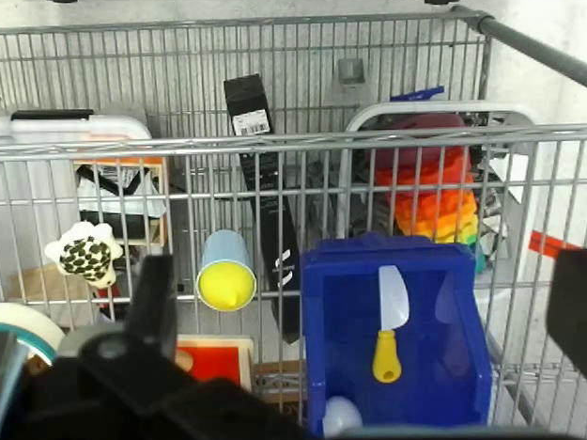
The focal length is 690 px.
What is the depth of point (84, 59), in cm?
120.8
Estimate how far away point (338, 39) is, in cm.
120.3
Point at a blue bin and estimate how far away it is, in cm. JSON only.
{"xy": [440, 394], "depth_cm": 60.1}
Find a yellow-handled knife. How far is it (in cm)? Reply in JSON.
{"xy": [394, 297], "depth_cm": 62.4}
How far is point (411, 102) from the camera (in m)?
1.055
